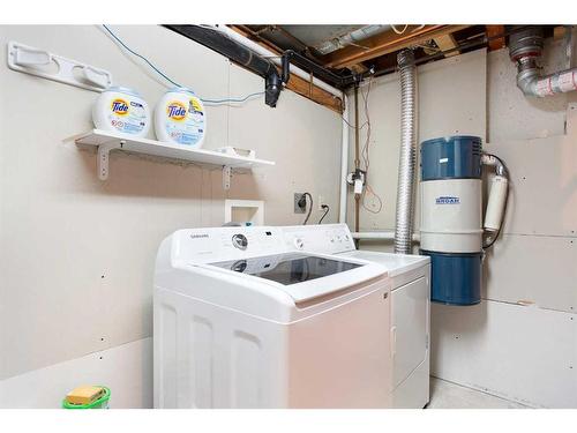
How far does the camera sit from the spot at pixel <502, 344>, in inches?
83.6 in
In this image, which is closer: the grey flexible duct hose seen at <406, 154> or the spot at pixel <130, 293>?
the spot at pixel <130, 293>
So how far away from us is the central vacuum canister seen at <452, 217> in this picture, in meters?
1.959 m
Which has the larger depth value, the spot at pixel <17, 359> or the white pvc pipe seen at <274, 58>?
the white pvc pipe seen at <274, 58>
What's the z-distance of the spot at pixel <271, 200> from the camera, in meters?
2.177 m
